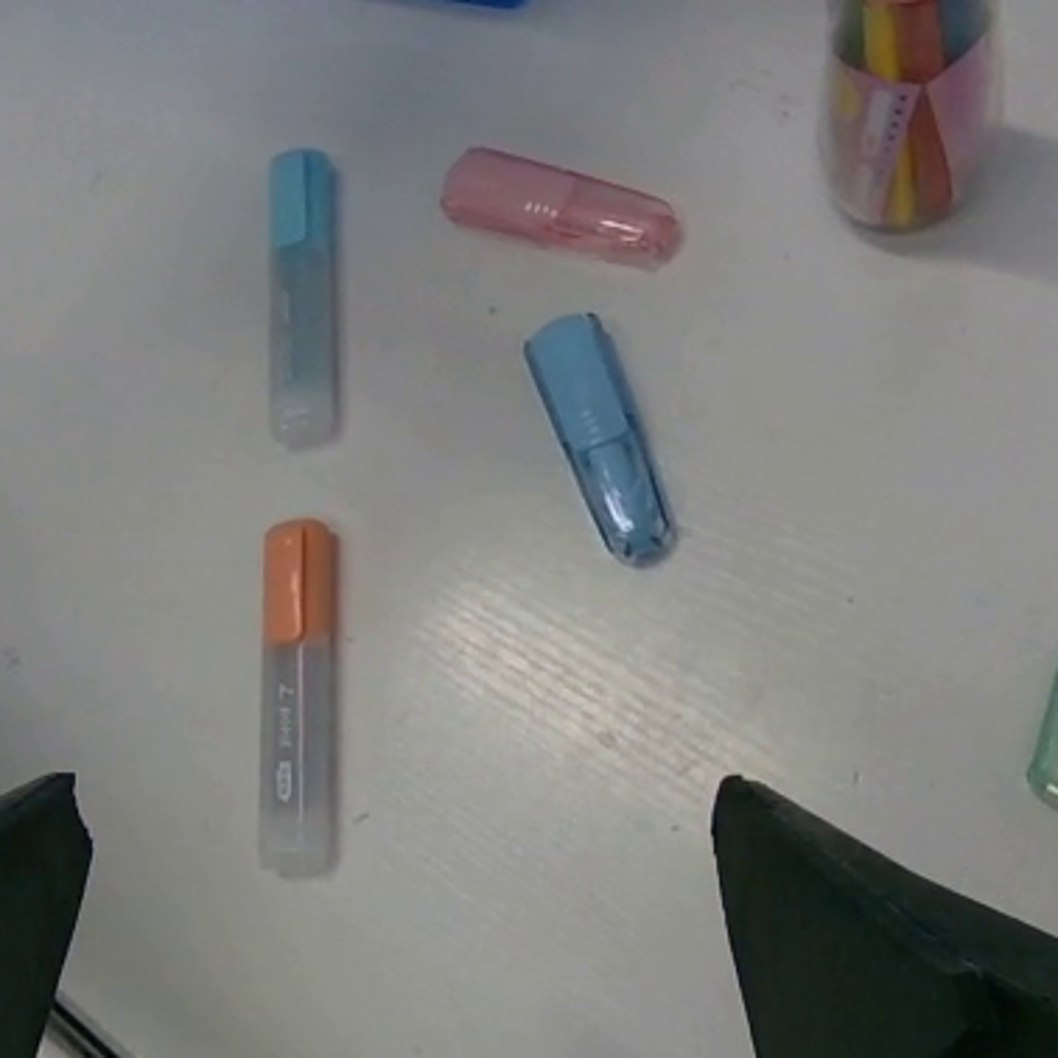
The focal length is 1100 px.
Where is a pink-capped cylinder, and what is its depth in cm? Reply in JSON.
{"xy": [499, 194], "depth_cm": 37.7}
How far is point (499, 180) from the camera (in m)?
0.378
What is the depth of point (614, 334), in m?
0.361
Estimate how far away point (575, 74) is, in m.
0.391
